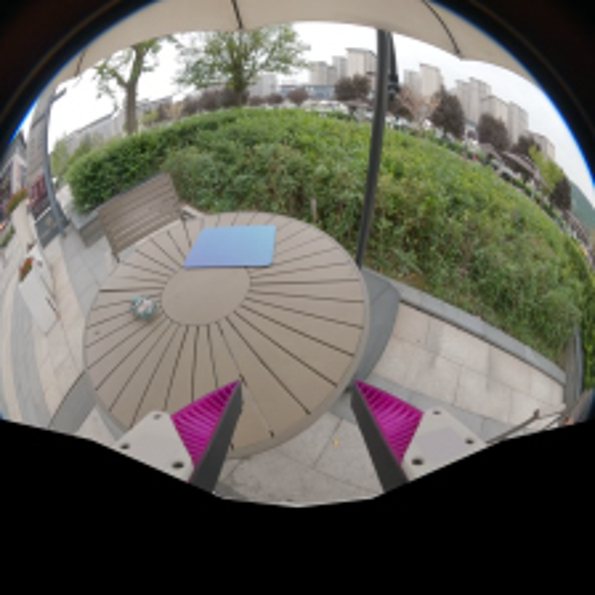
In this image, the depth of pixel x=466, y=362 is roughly 1.27 m.
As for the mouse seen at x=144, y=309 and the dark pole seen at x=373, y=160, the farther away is the dark pole.
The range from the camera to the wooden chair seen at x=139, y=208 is 0.98 m.
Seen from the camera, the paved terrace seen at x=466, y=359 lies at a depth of 1.28 m.
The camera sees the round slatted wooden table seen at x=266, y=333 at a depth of 0.47 m.
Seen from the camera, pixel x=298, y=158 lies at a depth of 1.77 m.
